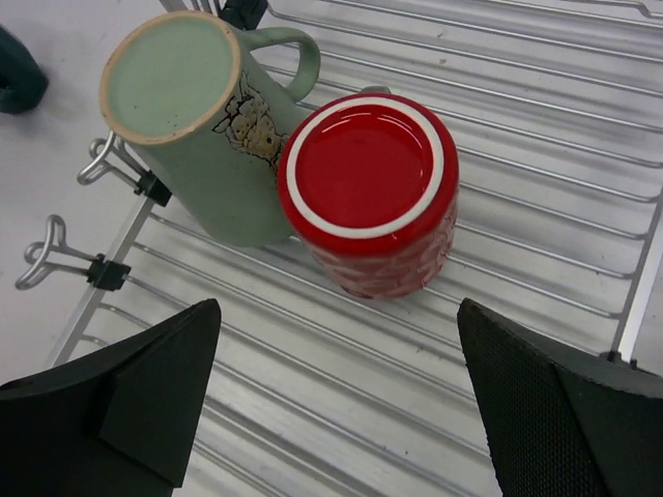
How much more must the gripper move forward for its fingers to be level with the sage green mug located at (198, 124) (mm)? Answer in JSON.
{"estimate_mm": 73}
Distance from the jaw tips to the dark teal cup located at (16, 72) along the approach axis (mm)? Answer in JSON.
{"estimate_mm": 297}
how far do I still have to push forward to be even with the upturned red cup located at (368, 198)
Measure in mm. Answer in JSON.
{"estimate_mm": 48}
Would the gripper have to move left or right to meet the dark teal cup located at (16, 72)? Answer in JSON.
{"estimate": "left"}
Lateral shift needed to align the end effector with the sage green mug located at (198, 124) (mm)? Answer in JSON. Count left as positive.
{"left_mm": 60}
Should the TCP slide left or right to align with the upturned red cup located at (368, 198)? Answer in JSON.
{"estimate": "right"}
